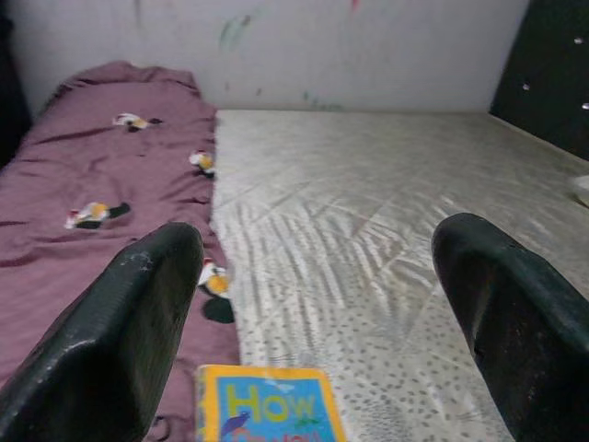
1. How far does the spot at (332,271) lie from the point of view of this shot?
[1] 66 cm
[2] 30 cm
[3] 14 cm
1
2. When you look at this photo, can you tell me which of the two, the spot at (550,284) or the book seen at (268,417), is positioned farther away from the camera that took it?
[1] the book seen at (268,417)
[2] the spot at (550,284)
1
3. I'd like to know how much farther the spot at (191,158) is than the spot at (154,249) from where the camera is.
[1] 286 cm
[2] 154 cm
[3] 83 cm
3
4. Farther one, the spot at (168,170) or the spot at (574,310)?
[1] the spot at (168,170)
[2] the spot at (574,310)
1
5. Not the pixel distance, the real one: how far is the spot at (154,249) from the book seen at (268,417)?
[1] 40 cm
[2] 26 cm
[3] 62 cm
1
